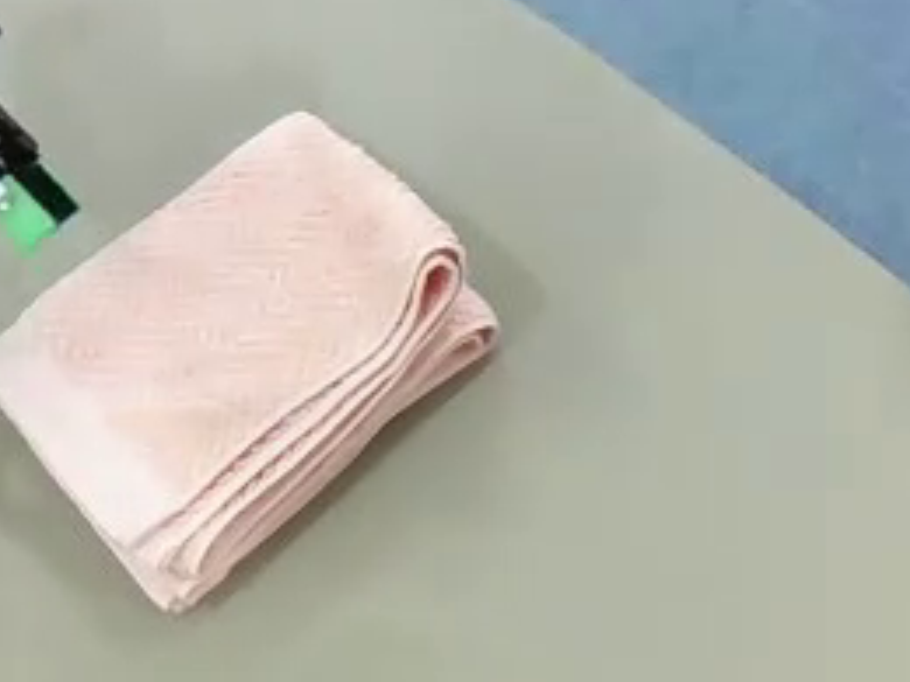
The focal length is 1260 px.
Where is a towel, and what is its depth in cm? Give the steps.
Pixel: (236, 351)
Endpoints: (66, 491), (424, 204)
Span in the image = sqrt((424 - 66)**2 + (491 - 204)**2) = 459 px
Real span ~ 24.1 cm
Depth = focal length * real span / span in the image = 1260 * 24.1 / 459 = 66.2 cm
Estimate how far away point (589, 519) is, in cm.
65.2
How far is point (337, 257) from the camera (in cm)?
67.7
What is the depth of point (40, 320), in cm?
69.5
